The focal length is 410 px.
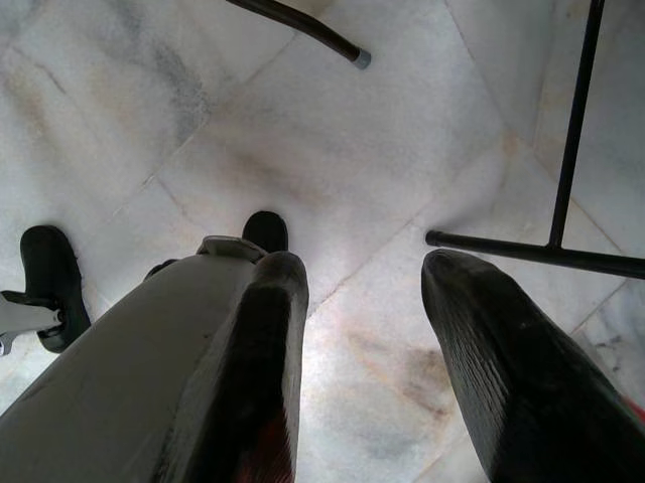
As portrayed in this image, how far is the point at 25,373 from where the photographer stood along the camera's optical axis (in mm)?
616

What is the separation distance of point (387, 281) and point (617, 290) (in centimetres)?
37.3

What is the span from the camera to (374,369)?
637 millimetres

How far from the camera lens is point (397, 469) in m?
0.652

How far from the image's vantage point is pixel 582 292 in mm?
645

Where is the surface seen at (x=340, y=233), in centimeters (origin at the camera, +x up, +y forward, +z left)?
(0.4, 61.8, -2.5)

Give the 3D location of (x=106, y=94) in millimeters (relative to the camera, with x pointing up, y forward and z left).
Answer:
(210, 591, 319)

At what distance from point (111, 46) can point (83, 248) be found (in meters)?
0.299

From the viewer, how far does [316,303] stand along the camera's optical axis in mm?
625

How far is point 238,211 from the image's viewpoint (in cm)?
60.9

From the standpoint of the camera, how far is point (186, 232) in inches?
23.94

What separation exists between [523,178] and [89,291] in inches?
27.00

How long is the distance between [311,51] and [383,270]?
342 mm

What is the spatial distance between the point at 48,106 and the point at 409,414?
72.1 centimetres

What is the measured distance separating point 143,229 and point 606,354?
757mm

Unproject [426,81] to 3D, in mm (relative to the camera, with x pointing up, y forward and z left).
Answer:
(233, 605, -154)

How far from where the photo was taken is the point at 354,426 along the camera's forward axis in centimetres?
64.3

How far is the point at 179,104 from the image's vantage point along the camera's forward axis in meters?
0.594
